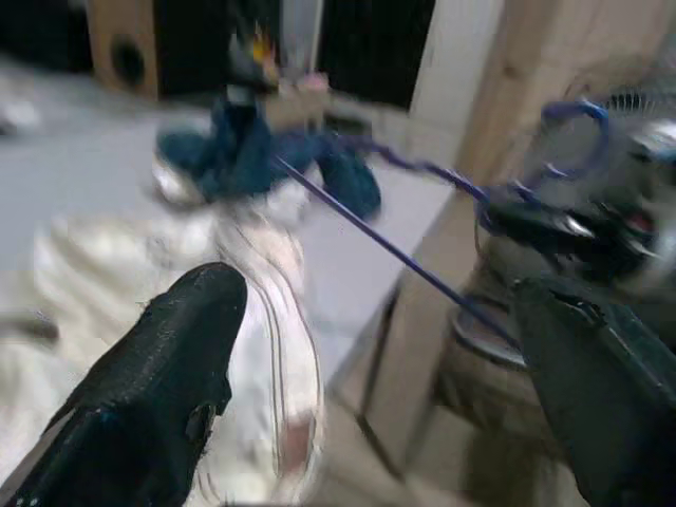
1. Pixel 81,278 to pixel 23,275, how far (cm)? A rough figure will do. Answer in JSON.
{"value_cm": 5}
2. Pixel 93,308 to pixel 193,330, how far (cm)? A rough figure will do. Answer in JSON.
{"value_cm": 33}
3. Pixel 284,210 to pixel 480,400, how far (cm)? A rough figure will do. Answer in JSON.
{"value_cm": 60}
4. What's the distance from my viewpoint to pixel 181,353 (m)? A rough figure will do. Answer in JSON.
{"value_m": 0.07}
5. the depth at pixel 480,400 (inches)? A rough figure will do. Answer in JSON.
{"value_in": 35}
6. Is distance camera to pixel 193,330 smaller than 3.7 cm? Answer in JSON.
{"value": false}
